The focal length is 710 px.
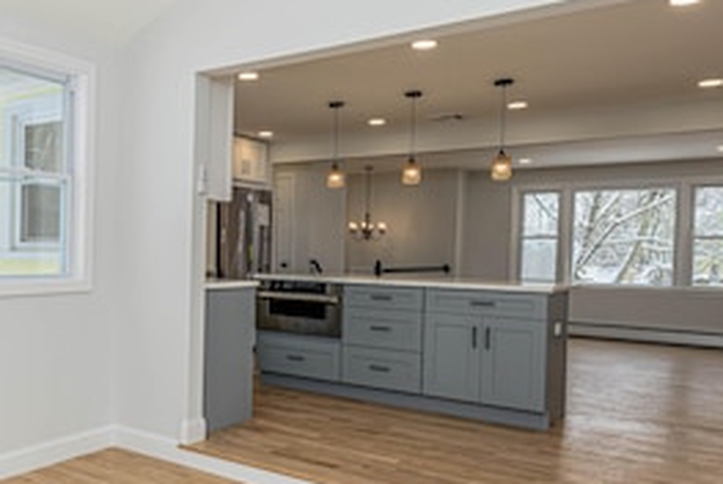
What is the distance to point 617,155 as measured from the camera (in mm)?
9488

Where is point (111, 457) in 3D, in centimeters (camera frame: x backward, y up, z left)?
(-385, -125, 145)

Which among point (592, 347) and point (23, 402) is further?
point (592, 347)

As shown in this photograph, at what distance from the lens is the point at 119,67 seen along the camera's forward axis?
409 cm

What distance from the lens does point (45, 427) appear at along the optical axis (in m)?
3.63

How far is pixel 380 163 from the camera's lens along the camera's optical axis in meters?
9.59

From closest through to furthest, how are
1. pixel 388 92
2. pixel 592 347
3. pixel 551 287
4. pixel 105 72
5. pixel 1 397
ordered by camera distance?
pixel 1 397 < pixel 105 72 < pixel 551 287 < pixel 388 92 < pixel 592 347

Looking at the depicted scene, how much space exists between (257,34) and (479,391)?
285 cm

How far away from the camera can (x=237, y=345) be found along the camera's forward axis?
452 centimetres

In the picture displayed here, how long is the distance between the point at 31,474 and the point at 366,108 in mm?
4953

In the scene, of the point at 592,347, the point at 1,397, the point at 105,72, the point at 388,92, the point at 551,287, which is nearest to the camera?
the point at 1,397

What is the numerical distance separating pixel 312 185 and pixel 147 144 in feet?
21.6

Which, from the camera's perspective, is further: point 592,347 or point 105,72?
point 592,347

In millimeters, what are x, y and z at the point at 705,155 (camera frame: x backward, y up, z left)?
(-9362, 966, -3667)

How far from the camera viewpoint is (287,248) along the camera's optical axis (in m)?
10.7

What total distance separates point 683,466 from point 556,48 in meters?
2.72

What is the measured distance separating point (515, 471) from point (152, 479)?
191 centimetres

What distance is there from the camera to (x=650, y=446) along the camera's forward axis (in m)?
4.87

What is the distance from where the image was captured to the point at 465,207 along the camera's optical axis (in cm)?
1111

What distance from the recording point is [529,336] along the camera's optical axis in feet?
16.4

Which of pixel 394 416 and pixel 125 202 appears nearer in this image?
pixel 125 202

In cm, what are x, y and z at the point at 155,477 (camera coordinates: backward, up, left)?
(-360, -126, 110)

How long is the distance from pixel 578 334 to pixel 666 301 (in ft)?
3.64
